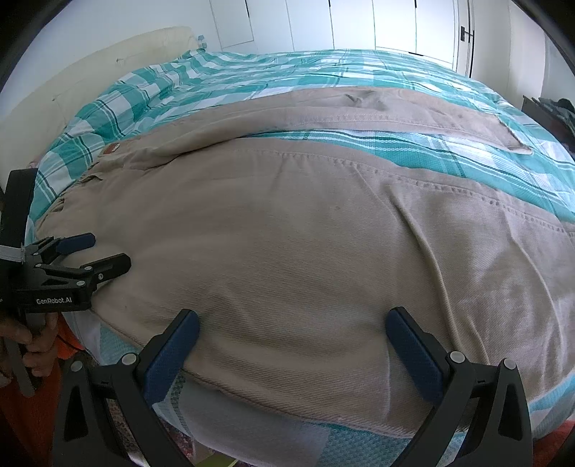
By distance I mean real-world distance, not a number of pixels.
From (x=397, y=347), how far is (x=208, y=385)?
0.303ft

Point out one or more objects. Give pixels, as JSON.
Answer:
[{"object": "cream headboard", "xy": [107, 68]}, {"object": "brown label", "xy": [109, 149]}]

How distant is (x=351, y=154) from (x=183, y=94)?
0.790 meters

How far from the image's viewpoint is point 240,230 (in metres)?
0.151

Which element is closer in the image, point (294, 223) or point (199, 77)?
point (294, 223)

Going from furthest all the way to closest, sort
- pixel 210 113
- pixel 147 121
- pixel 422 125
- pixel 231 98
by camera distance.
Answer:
pixel 147 121
pixel 231 98
pixel 210 113
pixel 422 125

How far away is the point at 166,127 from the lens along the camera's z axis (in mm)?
390

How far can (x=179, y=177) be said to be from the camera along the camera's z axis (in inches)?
8.51

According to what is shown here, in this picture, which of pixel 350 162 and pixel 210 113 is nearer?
pixel 350 162

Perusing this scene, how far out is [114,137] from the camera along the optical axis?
1.646ft

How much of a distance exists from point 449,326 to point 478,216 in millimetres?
103

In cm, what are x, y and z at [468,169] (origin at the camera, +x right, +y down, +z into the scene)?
(20.0, -8.5, 17.6)

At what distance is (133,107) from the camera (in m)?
0.527

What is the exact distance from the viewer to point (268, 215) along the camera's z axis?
15.7cm

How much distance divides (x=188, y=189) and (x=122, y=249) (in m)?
0.089

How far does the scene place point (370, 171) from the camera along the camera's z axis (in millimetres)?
180

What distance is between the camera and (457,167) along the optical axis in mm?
180

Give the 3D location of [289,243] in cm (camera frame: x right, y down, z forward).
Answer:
(-0.1, -0.2, 14.0)
